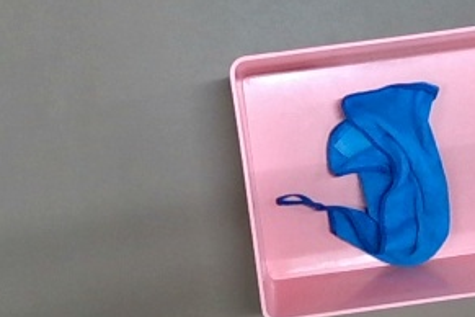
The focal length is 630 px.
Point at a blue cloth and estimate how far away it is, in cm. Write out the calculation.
Pixel: (384, 142)
Edge pixels: (348, 242), (435, 87)
Size in the image = sqrt((435 - 348)^2 + (242 - 87)^2) = 178 px
Real size: about 18.0 cm
Depth = focal length * real size / size in the image = 630 * 18.0 / 178 = 63.7 cm
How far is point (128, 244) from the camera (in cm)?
66.8
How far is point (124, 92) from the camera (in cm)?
64.8
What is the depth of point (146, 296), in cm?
67.5
